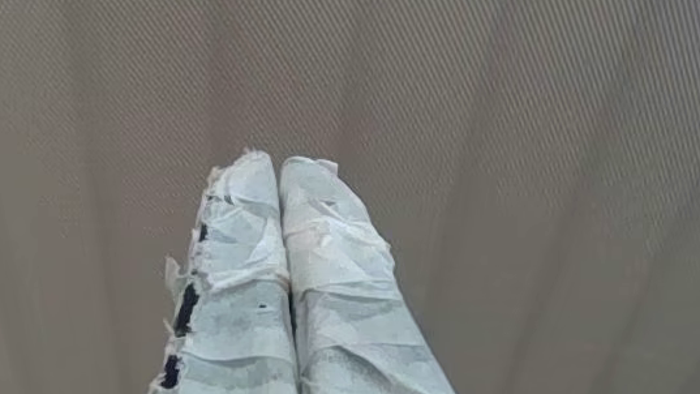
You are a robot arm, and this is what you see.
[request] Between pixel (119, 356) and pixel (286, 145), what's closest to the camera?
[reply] Pixel (286, 145)
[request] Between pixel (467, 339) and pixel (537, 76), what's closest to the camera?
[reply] Pixel (537, 76)
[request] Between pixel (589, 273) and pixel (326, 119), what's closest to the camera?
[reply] Pixel (326, 119)
